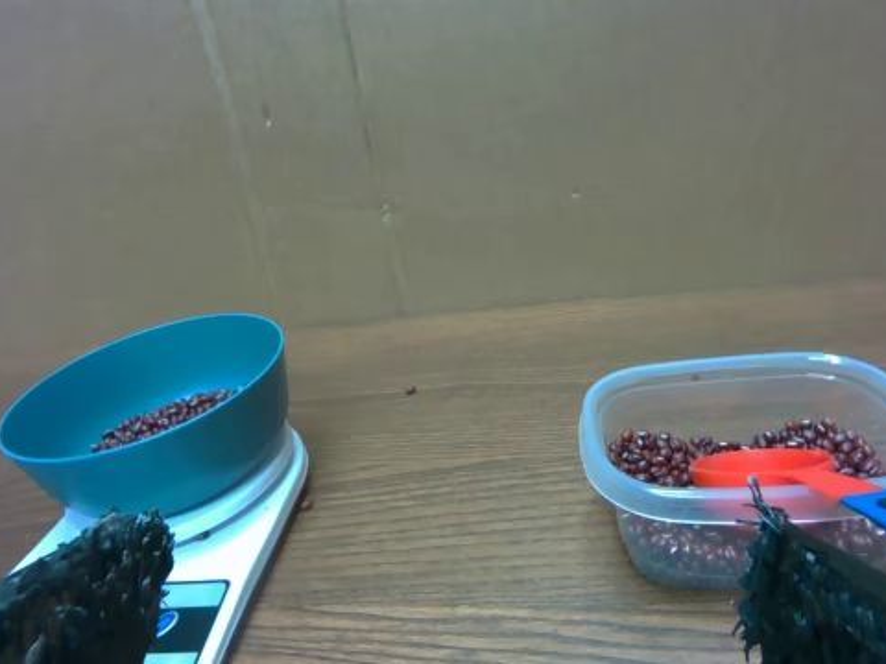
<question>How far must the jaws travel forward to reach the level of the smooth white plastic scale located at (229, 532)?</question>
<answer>The fingertips would come level with the smooth white plastic scale located at (229, 532) after a forward move of 0.193 meters.</answer>
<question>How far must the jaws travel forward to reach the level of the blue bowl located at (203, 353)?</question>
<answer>The fingertips would come level with the blue bowl located at (203, 353) after a forward move of 0.326 meters.</answer>
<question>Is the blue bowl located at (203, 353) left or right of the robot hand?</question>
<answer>The side of the gripper that the blue bowl located at (203, 353) is on is the left.</answer>
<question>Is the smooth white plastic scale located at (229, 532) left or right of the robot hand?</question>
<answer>With the gripper as reference, the smooth white plastic scale located at (229, 532) sits to the left.</answer>
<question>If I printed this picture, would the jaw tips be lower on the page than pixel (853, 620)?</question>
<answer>No.</answer>
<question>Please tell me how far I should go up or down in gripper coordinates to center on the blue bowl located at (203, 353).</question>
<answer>For the arm to point straight at the blue bowl located at (203, 353), its up/down shift in gripper coordinates is 0.131 meters down.</answer>
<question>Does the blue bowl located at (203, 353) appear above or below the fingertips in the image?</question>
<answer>The blue bowl located at (203, 353) appears above the fingertips in the image.</answer>
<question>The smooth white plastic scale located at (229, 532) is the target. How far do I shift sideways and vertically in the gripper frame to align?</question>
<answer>The alignment correction needed for the smooth white plastic scale located at (229, 532) in the end effector's frame is 0.137 meters to the left and 0.179 meters down.</answer>
